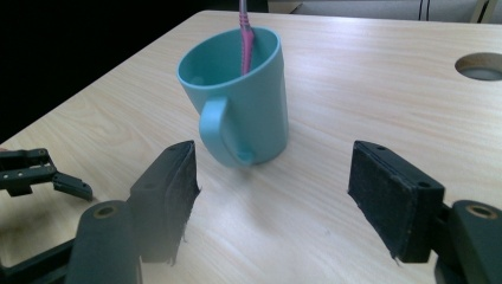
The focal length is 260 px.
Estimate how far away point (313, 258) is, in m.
0.18
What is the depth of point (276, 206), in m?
0.21
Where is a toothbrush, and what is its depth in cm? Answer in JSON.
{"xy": [246, 31], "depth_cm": 21.8}
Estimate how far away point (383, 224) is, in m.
0.08
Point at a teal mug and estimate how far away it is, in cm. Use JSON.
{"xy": [237, 101], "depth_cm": 18.3}
